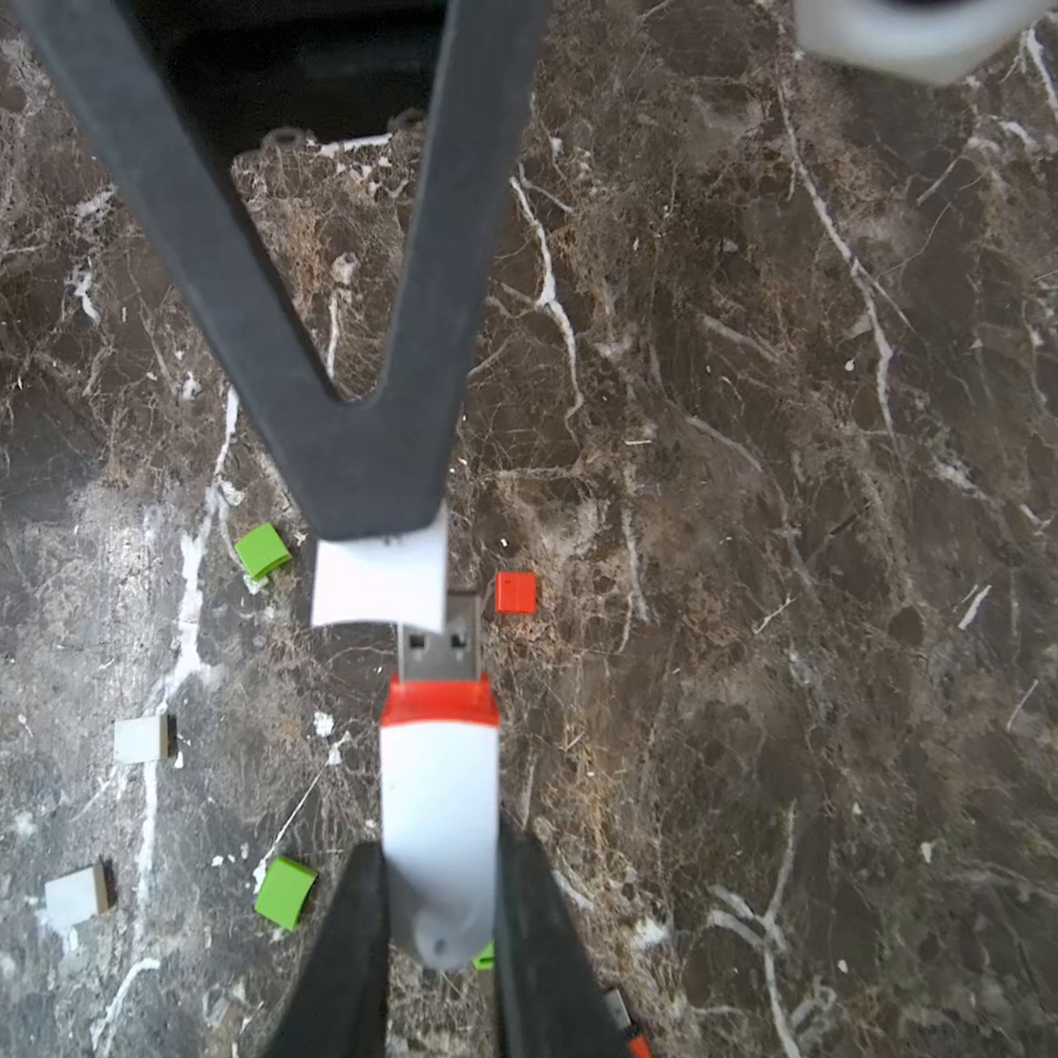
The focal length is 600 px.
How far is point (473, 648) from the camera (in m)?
0.091
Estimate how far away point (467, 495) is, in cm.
27.2
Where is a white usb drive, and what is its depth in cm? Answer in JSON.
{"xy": [441, 804], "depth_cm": 8.9}
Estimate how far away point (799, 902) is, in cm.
23.7
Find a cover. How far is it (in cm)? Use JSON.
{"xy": [380, 576], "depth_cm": 7.8}
